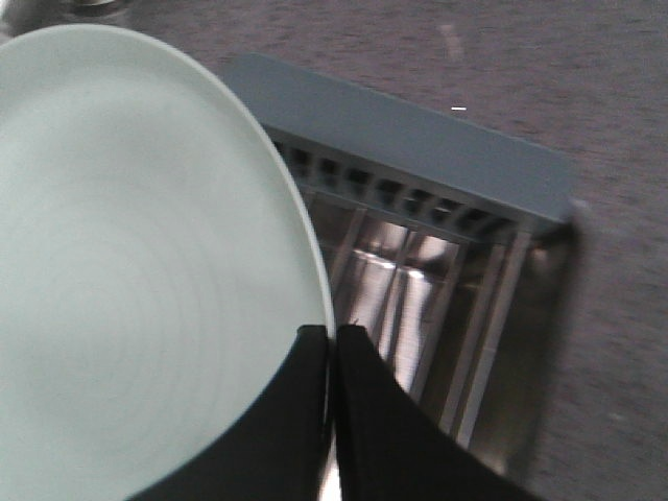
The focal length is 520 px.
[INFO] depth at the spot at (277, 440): 7.1 cm.
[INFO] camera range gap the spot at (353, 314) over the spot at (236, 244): 14.3 cm.
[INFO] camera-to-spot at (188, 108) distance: 16.4 cm.
